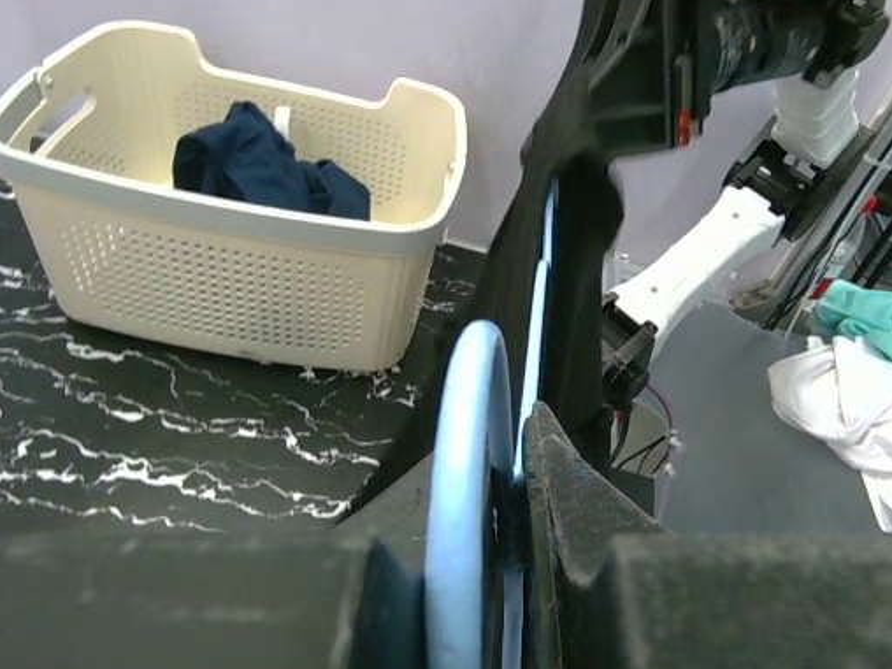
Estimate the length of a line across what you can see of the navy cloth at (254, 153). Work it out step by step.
True span ≈ 14.3 cm
Edge pixels: (179, 140), (341, 169)
Apparent span = √((341 − 179)² + (169 − 140)²) = 165 px
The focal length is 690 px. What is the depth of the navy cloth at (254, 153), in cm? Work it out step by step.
Distance = focal length × true span ÷ apparent span = 690 × 14.3 ÷ 165 = 59.8 cm
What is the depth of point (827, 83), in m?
0.476
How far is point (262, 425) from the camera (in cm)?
61.8
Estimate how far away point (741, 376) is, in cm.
81.9
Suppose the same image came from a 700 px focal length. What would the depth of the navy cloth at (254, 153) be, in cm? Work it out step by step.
Distance = focal length × true span ÷ apparent span = 700 × 14.3 ÷ 165 = 60.7 cm
